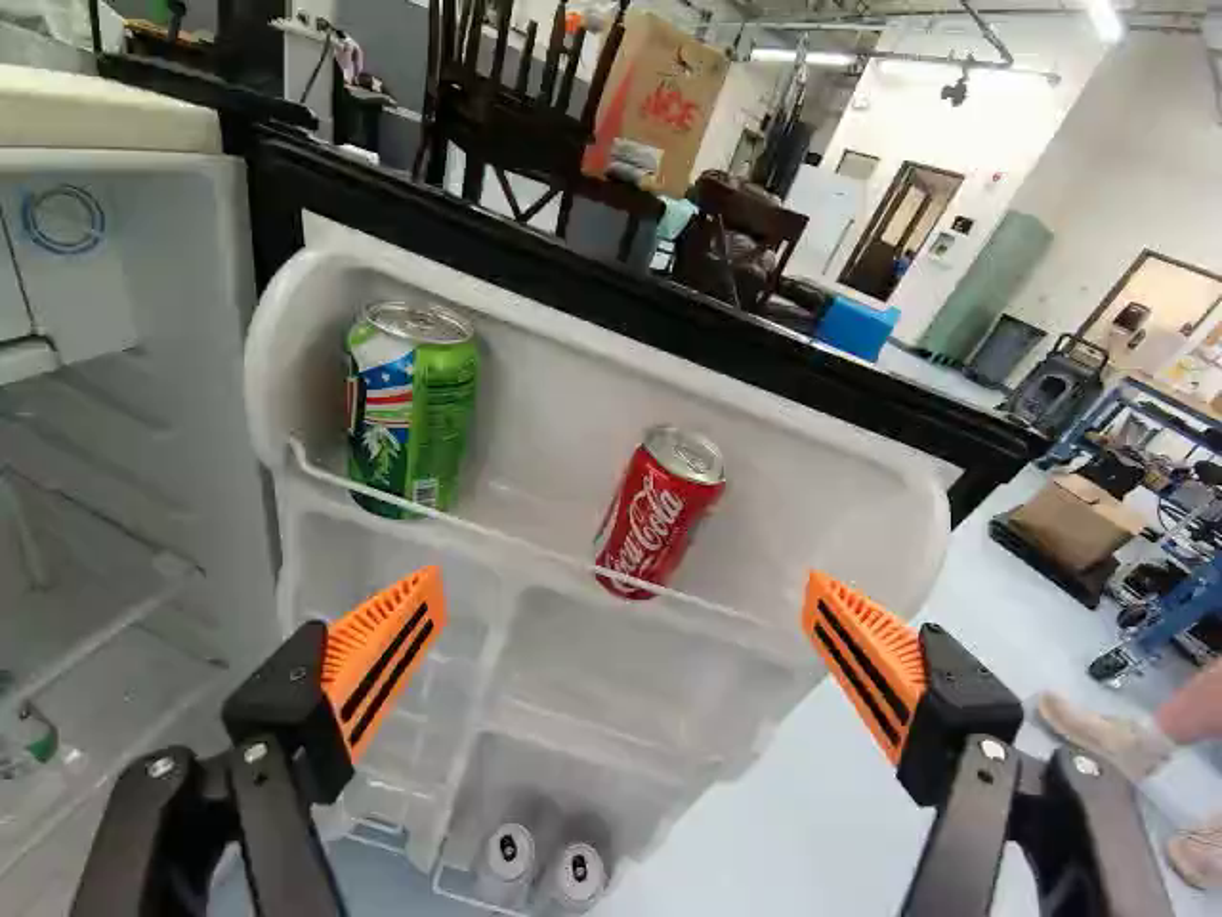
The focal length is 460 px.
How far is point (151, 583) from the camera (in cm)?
42.6
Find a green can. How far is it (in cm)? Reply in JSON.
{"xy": [413, 362], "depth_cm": 22.2}
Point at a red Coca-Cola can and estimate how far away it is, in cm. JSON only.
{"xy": [673, 482], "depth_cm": 24.1}
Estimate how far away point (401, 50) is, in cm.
255.7
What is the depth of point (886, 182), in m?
5.36
